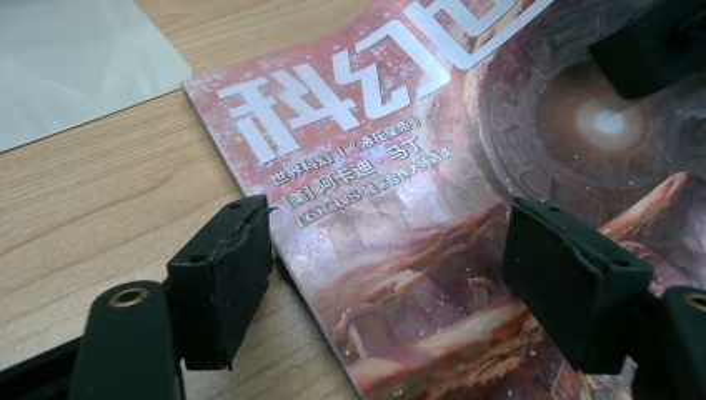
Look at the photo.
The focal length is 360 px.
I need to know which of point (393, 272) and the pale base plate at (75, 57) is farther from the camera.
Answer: The pale base plate at (75, 57).
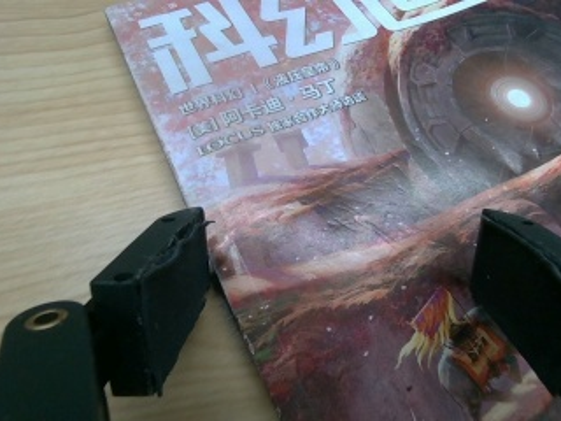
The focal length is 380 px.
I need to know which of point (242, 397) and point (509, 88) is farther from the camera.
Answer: Point (509, 88).
